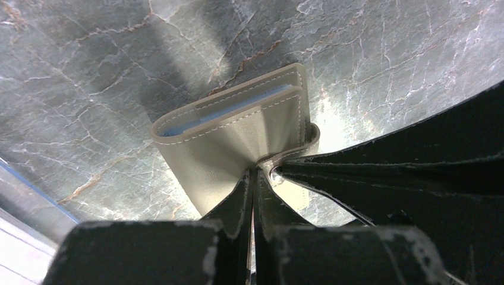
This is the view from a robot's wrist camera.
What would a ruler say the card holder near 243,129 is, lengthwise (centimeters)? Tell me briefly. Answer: About 7.8 cm, I think.
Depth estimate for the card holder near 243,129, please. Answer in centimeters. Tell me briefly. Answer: It's about 12.7 cm away.
